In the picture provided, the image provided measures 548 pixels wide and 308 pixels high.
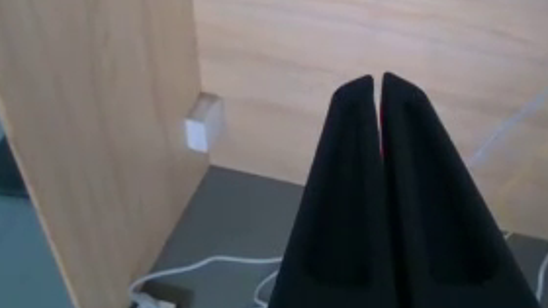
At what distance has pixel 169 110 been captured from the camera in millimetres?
1121

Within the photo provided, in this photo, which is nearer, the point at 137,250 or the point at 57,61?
the point at 57,61

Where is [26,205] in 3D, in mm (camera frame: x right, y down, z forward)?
(-471, 96, 1326)

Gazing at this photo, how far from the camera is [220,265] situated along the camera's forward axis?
1.223m

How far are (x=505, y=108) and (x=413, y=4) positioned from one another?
0.250 m

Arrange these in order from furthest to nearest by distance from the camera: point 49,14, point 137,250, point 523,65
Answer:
1. point 137,250
2. point 523,65
3. point 49,14

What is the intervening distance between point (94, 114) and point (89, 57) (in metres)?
0.084

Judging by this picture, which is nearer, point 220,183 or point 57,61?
point 57,61

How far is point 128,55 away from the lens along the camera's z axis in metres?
0.954

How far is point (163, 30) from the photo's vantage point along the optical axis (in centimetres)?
103.0

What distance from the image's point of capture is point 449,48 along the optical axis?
1.028 m

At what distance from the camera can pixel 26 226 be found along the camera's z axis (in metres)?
1.298

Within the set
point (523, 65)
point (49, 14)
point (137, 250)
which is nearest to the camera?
point (49, 14)

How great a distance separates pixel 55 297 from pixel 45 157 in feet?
1.481

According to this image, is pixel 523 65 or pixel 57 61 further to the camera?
pixel 523 65

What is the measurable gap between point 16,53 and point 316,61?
1.721 feet

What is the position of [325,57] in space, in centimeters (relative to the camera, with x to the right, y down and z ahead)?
(9.2, -16.3, 110.7)

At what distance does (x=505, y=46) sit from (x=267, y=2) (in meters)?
0.388

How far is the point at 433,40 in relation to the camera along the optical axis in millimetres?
1024

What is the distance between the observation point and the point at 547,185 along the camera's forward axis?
1169 mm

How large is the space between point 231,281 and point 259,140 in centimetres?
27.1

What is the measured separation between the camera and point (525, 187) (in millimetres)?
1188

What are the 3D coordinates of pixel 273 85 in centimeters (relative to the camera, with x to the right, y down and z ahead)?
(0.3, -12.4, 118.0)
